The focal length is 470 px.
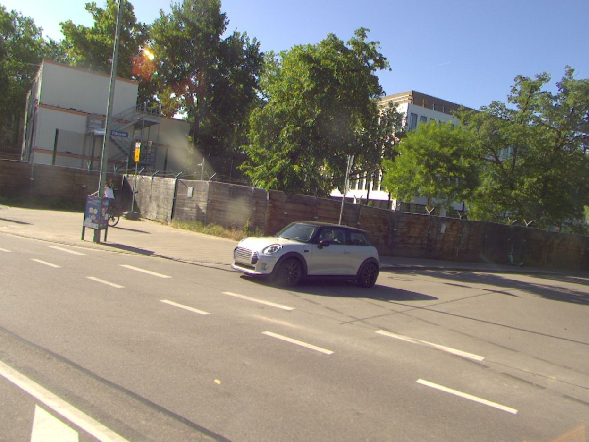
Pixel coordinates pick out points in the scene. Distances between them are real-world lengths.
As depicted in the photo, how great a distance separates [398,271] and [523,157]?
861 inches

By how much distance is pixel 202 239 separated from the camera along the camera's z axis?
17582 mm

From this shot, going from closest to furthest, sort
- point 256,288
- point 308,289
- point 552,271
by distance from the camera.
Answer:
point 256,288
point 308,289
point 552,271

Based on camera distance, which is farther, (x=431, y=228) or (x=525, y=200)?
(x=525, y=200)

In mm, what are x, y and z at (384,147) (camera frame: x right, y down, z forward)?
(10315, -8139, 53539)

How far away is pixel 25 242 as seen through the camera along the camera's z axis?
11910mm

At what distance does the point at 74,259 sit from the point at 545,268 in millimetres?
28412

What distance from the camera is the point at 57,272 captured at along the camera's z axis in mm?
8260

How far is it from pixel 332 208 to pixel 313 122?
3.71m

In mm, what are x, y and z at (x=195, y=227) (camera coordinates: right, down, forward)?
(-4427, 287, 20791)

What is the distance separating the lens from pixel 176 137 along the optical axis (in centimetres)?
4738

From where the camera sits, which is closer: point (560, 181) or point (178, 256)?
point (178, 256)

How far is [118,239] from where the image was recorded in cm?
1477

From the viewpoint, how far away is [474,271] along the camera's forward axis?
2192cm

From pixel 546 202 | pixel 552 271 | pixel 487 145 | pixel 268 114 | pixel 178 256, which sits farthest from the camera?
pixel 487 145

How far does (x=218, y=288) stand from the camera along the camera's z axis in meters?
8.73

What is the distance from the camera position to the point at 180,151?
47.7 metres

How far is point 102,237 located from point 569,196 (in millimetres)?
29239

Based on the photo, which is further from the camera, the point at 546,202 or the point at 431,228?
the point at 546,202

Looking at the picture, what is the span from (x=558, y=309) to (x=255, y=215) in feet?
36.9

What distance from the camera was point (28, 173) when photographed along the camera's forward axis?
23.7 m

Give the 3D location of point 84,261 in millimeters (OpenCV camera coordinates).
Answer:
(-4478, 834, 9909)

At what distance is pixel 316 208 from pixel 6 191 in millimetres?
15803
